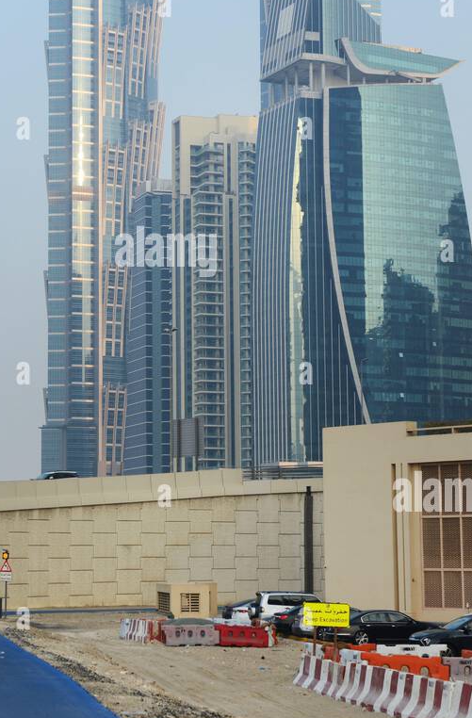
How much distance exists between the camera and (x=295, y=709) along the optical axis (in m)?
27.9

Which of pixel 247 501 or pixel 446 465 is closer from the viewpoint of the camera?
pixel 446 465

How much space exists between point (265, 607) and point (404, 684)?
24651 millimetres

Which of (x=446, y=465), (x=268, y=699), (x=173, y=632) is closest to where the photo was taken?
(x=268, y=699)

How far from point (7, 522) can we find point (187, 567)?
9020mm

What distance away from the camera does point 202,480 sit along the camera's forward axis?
6545cm

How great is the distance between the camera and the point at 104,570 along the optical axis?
63.6 metres

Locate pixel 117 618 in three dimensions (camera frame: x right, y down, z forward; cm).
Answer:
(-481, 1048, 5652)

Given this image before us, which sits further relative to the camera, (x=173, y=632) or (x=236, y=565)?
(x=236, y=565)

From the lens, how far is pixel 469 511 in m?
53.1

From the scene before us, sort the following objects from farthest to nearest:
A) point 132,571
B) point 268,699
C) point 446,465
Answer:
point 132,571 → point 446,465 → point 268,699

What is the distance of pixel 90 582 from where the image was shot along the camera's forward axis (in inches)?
2493

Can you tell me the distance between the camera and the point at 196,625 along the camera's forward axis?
43661 millimetres

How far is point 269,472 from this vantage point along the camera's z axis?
78060 mm

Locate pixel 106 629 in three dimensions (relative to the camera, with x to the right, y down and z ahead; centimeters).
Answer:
(-460, 964, 4982)

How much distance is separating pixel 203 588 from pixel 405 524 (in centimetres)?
828

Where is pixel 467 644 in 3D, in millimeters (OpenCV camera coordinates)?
(6339, 7835, 38919)

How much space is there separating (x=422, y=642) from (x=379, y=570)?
54.5 feet

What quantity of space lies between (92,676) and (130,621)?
17.1 m

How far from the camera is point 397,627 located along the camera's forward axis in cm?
4347

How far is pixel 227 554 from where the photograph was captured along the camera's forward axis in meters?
65.6

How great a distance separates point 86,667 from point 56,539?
103ft

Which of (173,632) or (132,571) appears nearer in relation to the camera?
(173,632)
